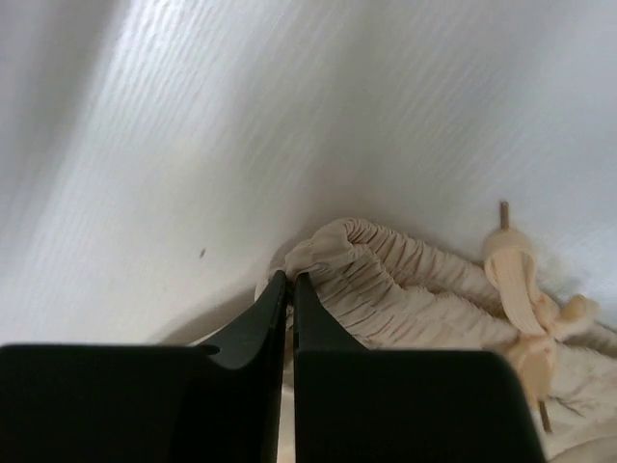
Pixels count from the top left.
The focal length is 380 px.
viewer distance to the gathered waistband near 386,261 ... 15.8 cm
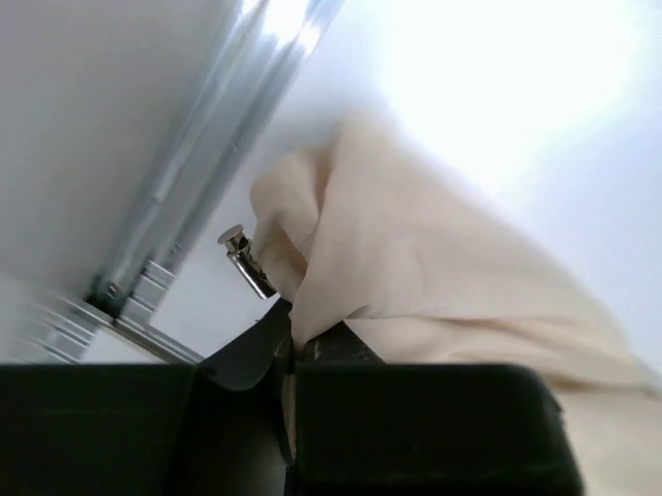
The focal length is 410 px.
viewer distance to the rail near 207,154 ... 31.9 cm
